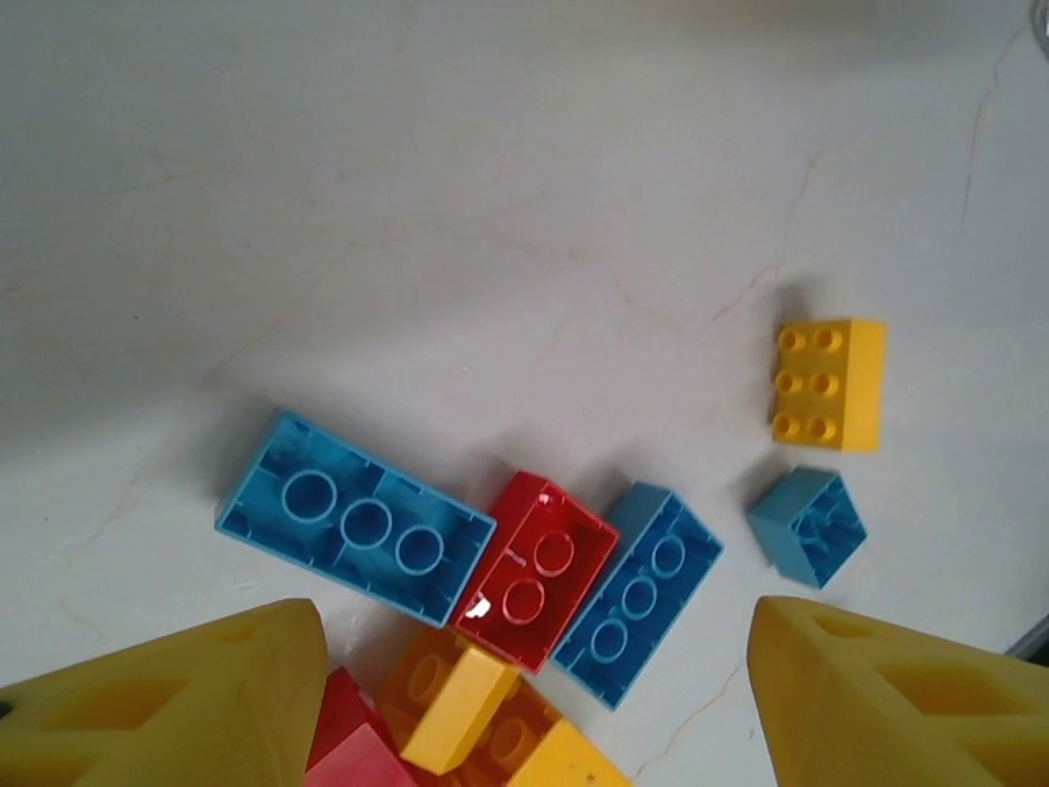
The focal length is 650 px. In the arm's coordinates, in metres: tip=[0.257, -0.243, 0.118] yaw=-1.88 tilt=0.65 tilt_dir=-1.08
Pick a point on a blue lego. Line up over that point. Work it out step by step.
Blue lego: at (318, 504)
Spot straight below the gripper: (391, 531)
Offset right in the picture: about -0.017 m
Offset up in the picture: about 0.008 m
Picture right, in the arm's axes = (cos(yaw), sin(yaw)) = (cos(-1.88), sin(-1.88)) = (-0.304, -0.953)
Picture up, in the arm's axes = (-sin(yaw), cos(yaw)) = (0.953, -0.304)
Move = offset right * picture right + offset up * picture up = -0.017 * (-0.304, -0.953) + 0.008 * (0.953, -0.304) = (0.013, 0.014) m
Target = tip + move = (0.257, -0.243) + (0.013, 0.014) = (0.270, -0.229) m
Length of the move = sqrt(0.013^2 + 0.014^2) = 0.019 m
Lined up already (within 0.02 m)? 0.019 < 0.02, so yes
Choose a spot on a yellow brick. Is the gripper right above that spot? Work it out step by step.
Yellow brick: at (831, 361)
Spot straight below the gripper: (391, 531)
Offset right in the picture: about 0.158 m
Offset up in the picture: about 0.045 m
Picture right, in the arm's axes = (cos(yaw), sin(yaw)) = (cos(-1.88), sin(-1.88)) = (-0.304, -0.953)
Picture up, in the arm's axes = (-sin(yaw), cos(yaw)) = (0.953, -0.304)
Move = offset right * picture right + offset up * picture up = 0.158 * (-0.304, -0.953) + 0.045 * (0.953, -0.304) = (-0.005, -0.164) m
Target = tip + move = (0.257, -0.243) + (-0.005, -0.164) = (0.252, -0.407) m
Length of the move = sqrt((-0.005)^2 + (-0.164)^2) = 0.164 m
Lined up (within 0.02 m)? 0.164 >= 0.02, so no
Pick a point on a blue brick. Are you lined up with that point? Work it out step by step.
Blue brick: at (807, 525)
Spot straight below the gripper: (391, 531)
Offset right in the picture: about 0.164 m
Offset up in the picture: about -0.018 m
Picture right, in the arm's axes = (cos(yaw), sin(yaw)) = (cos(-1.88), sin(-1.88)) = (-0.304, -0.953)
Picture up, in the arm's axes = (-sin(yaw), cos(yaw)) = (0.953, -0.304)
Move = offset right * picture right + offset up * picture up = 0.164 * (-0.304, -0.953) + (-0.018) * (0.953, -0.304) = (-0.067, -0.151) m
Target = tip + move = (0.257, -0.243) + (-0.067, -0.151) = (0.190, -0.394) m
Length of the move = sqrt((-0.067)^2 + (-0.151)^2) = 0.165 m
Lined up (within 0.02 m)? 0.165 >= 0.02, so no
